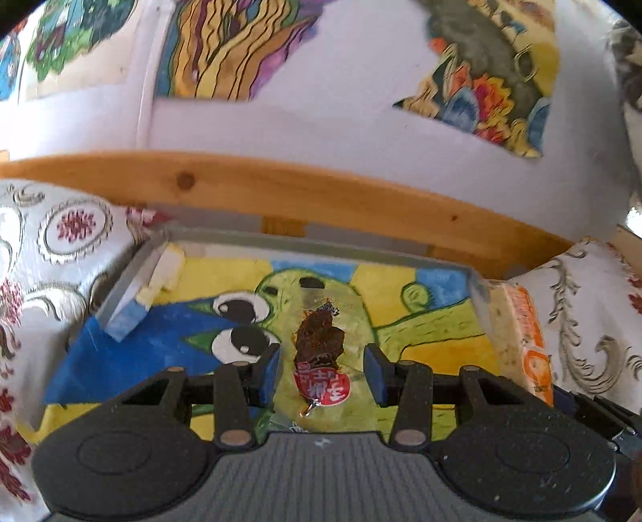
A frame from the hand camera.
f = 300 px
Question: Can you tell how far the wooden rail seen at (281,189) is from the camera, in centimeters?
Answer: 27.6

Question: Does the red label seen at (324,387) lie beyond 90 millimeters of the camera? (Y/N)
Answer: Y

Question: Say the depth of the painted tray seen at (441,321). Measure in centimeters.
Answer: 27.7

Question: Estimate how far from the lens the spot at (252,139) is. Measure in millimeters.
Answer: 309

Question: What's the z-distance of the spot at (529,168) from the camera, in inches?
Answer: 13.1

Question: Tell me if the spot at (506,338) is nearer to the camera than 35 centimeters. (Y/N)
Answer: Y

